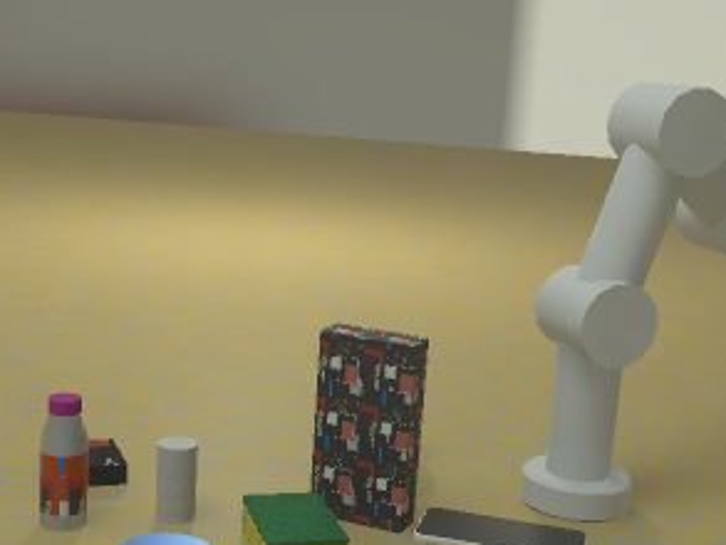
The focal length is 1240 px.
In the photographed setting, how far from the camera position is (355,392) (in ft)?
3.785

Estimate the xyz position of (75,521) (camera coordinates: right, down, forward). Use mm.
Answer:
(-261, 227, 1112)

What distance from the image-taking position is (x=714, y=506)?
4.232ft

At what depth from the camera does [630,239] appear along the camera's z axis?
3.924 feet

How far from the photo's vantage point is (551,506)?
48.15 inches

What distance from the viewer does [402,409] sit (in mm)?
1138

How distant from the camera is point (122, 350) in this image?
5.707 feet

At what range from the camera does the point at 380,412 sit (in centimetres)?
114.7

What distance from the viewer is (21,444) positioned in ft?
4.357

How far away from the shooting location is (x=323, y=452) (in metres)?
1.176
